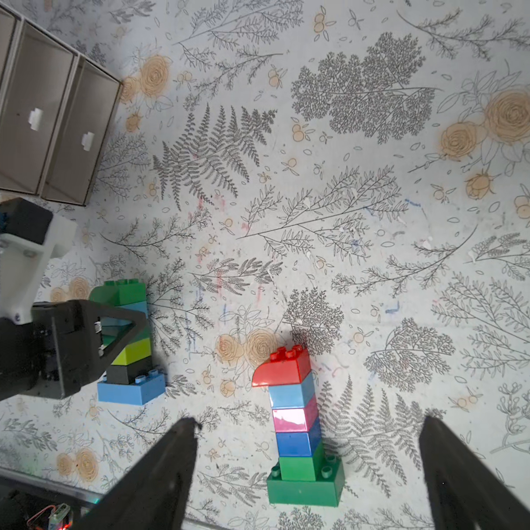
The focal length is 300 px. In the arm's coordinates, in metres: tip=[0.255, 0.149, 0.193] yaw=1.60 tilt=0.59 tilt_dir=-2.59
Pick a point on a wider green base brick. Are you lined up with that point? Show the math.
Wider green base brick: pixel (304, 489)
Spot straight below the gripper: (373, 333)
Offset right in the picture ≈ -0.055 m
Offset up in the picture ≈ -0.121 m
Picture right, in the arm's axes = (cos(yaw), sin(yaw)) = (cos(1.60), sin(1.60)) = (-0.029, 1.000)
Picture up, in the arm's axes = (-sin(yaw), cos(yaw)) = (-1.000, -0.029)
Move = offset right · picture right + offset up · picture up = -0.055 · (-0.029, 1.000) + (-0.121) · (-1.000, -0.029) = (0.123, -0.051) m
Target = tip + move = (0.255, 0.149) + (0.123, -0.051) = (0.378, 0.098) m
Length of the move = √(0.123² + (-0.051)²) = 0.133 m
Lined up (within 0.02 m)? 0.133 ≥ 0.02, so no
